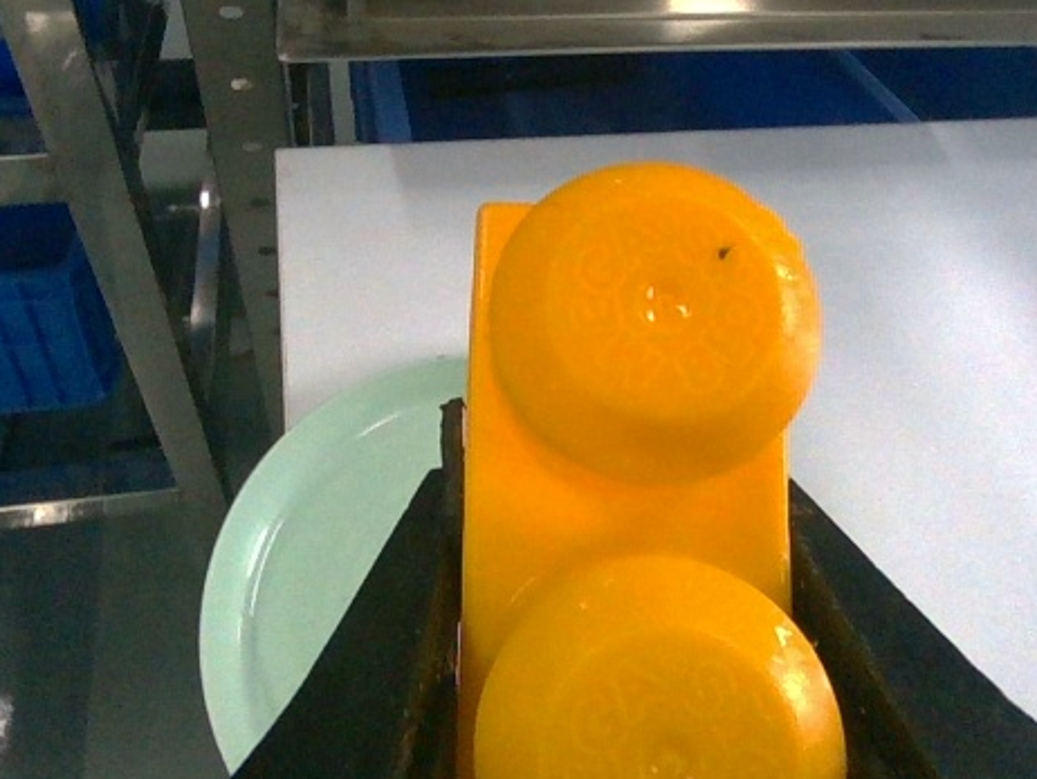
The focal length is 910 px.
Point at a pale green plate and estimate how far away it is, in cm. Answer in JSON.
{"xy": [319, 578], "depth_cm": 30.7}
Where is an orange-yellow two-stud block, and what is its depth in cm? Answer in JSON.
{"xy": [645, 420], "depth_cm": 6.8}
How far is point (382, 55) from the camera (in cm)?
37.1
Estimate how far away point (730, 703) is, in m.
0.064
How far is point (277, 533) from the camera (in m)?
0.312
